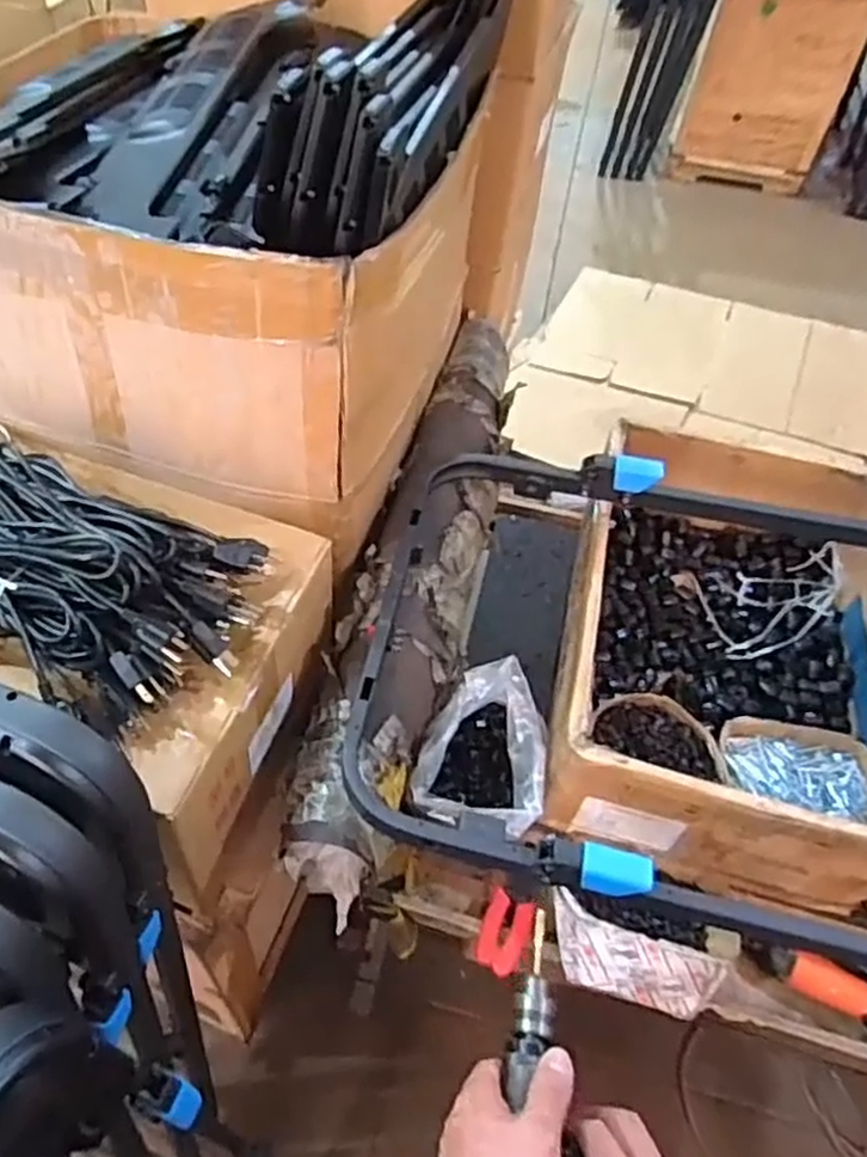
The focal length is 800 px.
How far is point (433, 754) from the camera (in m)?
0.807
